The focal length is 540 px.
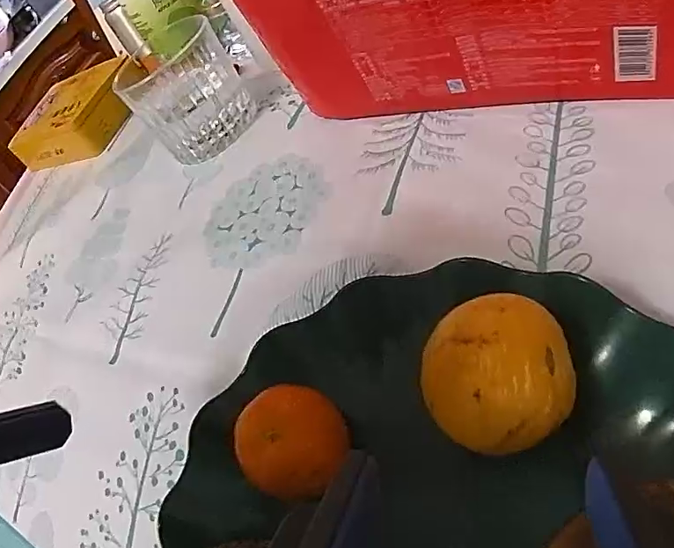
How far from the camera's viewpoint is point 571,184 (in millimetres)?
246

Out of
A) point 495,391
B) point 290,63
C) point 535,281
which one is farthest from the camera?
point 290,63

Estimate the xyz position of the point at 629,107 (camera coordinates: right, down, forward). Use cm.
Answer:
(15.7, -9.8, 25.9)

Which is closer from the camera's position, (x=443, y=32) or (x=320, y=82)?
(x=443, y=32)

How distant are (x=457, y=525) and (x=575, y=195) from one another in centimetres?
16.4

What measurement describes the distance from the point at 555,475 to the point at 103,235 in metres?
0.37

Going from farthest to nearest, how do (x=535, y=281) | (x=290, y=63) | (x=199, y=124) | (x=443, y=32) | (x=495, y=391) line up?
1. (x=199, y=124)
2. (x=290, y=63)
3. (x=443, y=32)
4. (x=535, y=281)
5. (x=495, y=391)

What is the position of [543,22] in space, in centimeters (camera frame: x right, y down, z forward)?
(9.4, -12.8, 23.2)

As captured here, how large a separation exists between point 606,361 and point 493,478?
0.06 metres

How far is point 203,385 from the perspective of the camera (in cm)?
27.7

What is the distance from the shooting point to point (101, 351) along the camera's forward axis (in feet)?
1.09

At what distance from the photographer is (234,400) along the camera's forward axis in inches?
9.16

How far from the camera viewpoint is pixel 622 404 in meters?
0.17

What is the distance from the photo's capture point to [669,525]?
0.07 m

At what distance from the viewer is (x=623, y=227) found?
221 millimetres

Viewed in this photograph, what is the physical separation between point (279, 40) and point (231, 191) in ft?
0.36

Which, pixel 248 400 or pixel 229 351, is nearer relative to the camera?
pixel 248 400

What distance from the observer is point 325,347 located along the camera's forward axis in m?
0.23

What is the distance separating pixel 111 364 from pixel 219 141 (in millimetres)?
176

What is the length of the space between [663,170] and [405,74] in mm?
152

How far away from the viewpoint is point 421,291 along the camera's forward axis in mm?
221

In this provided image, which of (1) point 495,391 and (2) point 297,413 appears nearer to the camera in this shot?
(1) point 495,391

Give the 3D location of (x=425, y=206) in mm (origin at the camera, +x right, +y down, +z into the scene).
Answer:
(45, -36, 278)
